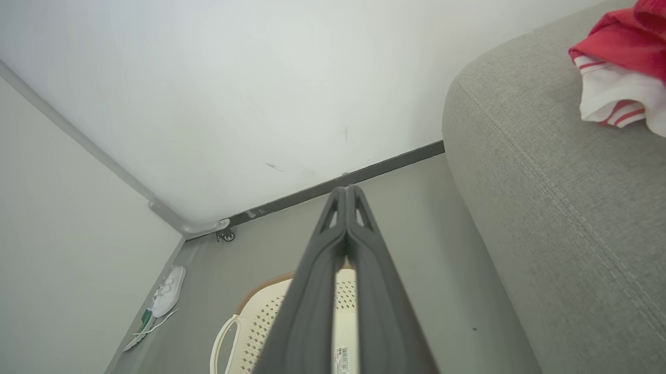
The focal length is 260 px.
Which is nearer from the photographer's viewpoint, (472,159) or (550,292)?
(550,292)

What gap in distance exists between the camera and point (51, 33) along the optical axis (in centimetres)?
56.0

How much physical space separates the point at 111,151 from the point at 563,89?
106.5 cm

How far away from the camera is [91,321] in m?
0.631

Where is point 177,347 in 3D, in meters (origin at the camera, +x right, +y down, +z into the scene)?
(-0.435, 0.457, 0.701)

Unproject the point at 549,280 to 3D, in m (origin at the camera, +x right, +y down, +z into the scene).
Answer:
(0.175, 0.078, 0.204)

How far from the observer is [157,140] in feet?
2.495

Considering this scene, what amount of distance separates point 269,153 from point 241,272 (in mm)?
382

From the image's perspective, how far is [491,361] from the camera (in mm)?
403

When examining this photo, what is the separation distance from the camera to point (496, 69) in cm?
32.8

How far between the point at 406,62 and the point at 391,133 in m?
0.193

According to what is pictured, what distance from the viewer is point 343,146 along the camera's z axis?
76.7 centimetres

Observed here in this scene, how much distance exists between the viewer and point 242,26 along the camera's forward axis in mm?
561

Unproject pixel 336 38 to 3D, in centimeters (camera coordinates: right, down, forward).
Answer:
(0.7, -32.4, 57.3)

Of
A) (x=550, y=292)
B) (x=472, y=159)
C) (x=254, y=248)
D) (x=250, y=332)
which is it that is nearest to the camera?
(x=550, y=292)

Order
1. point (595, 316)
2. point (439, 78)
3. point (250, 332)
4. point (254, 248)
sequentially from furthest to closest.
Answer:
point (254, 248), point (439, 78), point (250, 332), point (595, 316)

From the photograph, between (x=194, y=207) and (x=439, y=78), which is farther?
(x=194, y=207)

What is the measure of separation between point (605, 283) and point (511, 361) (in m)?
0.335

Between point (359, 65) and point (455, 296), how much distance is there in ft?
1.773

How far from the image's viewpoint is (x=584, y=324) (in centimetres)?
17.1

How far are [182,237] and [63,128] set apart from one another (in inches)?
19.11

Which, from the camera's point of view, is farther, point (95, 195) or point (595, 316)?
point (95, 195)

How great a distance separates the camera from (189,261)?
979 mm
